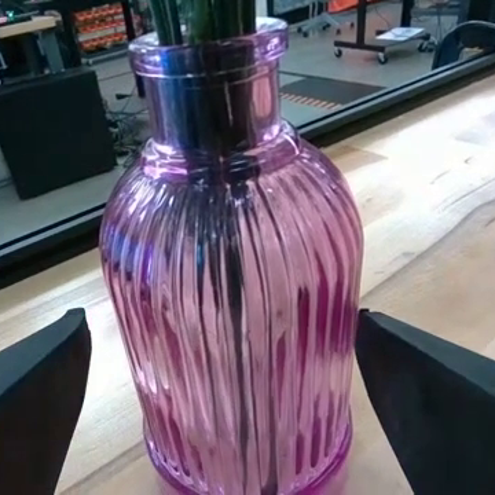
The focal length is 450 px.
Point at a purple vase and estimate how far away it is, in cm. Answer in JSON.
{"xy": [233, 238], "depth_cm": 9.0}
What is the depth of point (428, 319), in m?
0.186
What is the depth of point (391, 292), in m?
0.203
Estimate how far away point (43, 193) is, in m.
2.495
